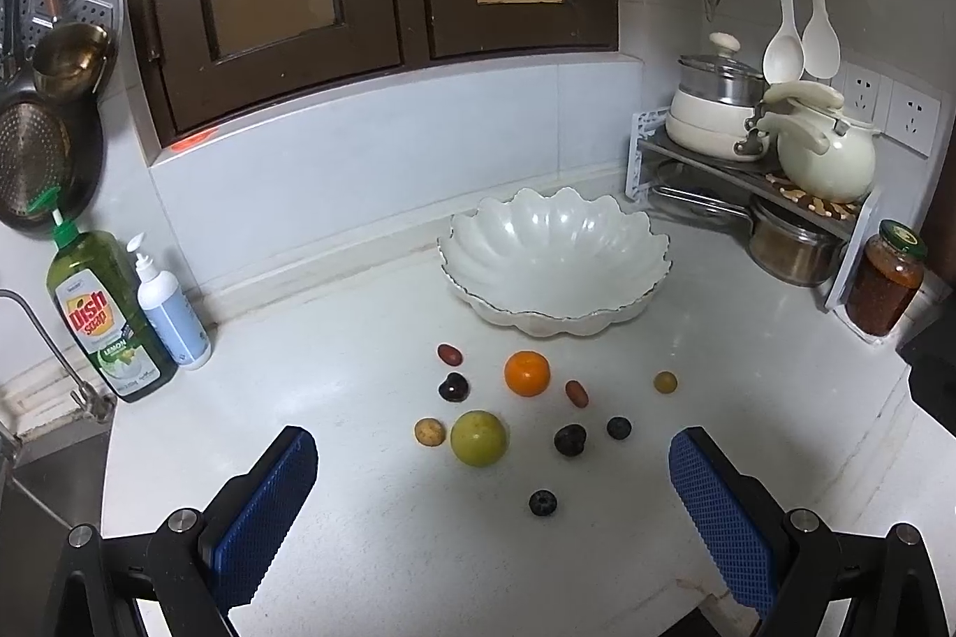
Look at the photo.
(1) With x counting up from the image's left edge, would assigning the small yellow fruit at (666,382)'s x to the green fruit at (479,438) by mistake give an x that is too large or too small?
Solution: Too large.
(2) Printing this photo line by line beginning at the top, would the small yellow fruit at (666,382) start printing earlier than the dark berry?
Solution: Yes.
